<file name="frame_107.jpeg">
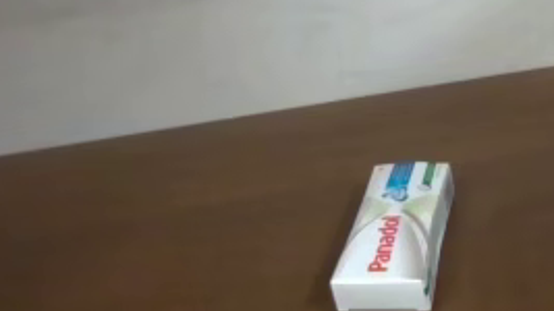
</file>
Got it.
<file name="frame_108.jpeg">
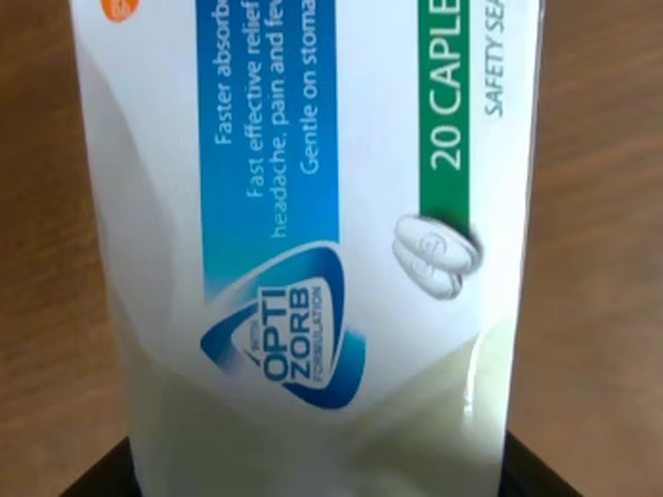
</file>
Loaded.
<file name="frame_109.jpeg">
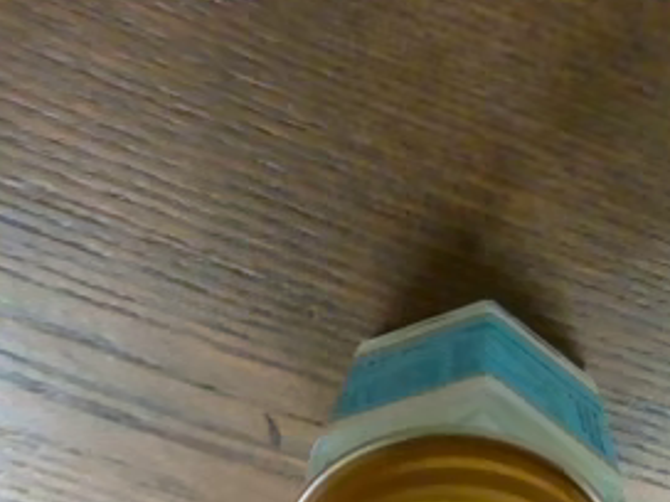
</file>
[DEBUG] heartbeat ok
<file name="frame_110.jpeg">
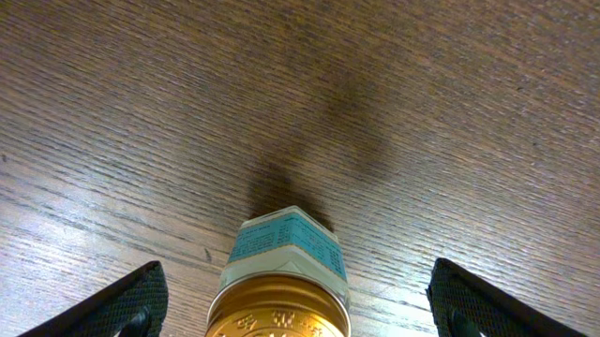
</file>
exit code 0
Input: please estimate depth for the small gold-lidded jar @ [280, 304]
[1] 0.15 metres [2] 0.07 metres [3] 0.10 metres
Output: 2
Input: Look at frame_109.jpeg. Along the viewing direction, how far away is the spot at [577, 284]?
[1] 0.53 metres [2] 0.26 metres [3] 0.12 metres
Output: 3
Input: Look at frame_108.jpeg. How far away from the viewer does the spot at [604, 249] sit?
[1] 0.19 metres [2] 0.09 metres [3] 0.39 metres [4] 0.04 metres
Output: 1
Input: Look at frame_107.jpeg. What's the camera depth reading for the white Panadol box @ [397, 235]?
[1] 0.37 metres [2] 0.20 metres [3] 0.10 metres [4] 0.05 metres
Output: 1
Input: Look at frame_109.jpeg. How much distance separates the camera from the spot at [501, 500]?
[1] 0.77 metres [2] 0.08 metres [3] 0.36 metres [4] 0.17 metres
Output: 2
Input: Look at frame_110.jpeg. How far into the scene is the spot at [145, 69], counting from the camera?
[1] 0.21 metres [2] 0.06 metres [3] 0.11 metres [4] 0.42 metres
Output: 3
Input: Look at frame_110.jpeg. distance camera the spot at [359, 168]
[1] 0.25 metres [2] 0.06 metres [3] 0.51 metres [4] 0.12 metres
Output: 4
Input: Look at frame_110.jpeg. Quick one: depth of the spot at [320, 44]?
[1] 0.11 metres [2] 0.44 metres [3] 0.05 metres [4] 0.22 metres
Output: 1
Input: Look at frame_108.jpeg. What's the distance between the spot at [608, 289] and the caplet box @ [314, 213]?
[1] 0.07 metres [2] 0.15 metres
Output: 2
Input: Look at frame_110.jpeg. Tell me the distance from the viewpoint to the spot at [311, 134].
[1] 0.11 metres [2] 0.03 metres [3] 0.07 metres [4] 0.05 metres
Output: 1
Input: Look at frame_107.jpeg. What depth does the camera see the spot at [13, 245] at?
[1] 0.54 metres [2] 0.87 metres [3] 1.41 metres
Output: 1
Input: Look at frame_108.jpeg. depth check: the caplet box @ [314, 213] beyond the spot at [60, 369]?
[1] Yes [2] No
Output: 2
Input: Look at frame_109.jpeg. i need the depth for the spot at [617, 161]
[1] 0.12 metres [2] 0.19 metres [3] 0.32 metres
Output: 1
